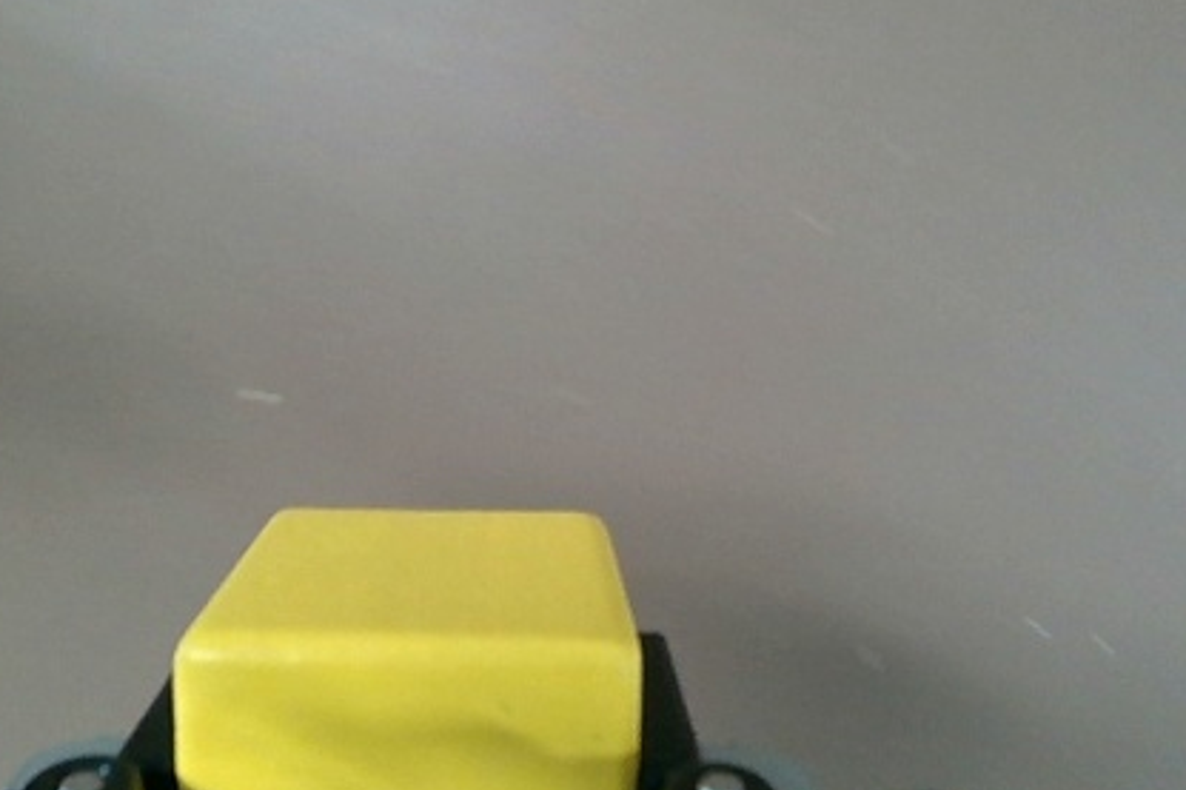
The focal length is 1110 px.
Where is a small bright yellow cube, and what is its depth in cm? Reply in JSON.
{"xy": [406, 685], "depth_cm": 12.2}
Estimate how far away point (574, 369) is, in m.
0.369
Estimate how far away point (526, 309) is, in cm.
37.0
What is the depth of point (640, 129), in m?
0.363
